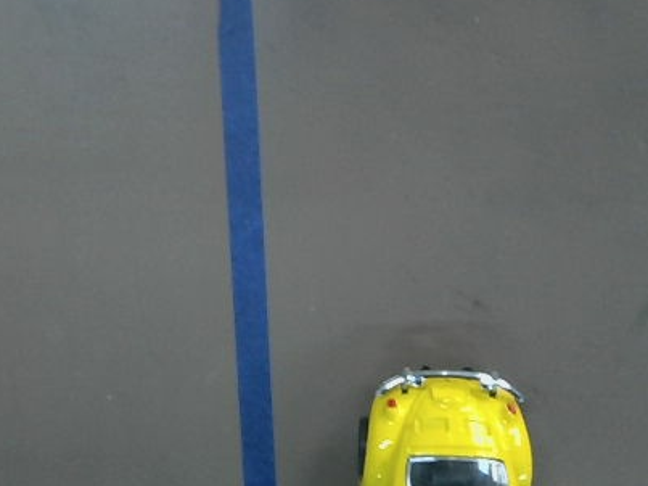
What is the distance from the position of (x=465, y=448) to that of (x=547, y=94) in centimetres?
10.1

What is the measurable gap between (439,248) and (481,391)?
43mm

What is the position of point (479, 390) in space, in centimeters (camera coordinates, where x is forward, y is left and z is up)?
(20.7, -4.4, -4.1)

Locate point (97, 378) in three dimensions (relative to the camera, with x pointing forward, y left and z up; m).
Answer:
(0.223, 0.069, -0.041)

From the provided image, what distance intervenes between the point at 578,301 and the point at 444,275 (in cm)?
4.0

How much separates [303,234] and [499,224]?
5.7cm

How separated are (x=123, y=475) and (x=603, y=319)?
15.3cm

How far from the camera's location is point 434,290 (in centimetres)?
21.9

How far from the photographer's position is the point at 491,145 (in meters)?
0.214

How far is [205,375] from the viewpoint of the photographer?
0.729 feet

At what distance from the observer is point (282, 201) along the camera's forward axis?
0.217 m

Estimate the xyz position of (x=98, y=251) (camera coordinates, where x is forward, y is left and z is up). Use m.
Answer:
(0.219, 0.067, -0.003)

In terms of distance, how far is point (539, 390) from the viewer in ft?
0.725

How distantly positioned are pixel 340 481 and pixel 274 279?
6.6 cm

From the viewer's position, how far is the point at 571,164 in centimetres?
21.4

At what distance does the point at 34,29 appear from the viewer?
0.213 meters

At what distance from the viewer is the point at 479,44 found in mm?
211

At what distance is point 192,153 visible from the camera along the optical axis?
8.49 inches
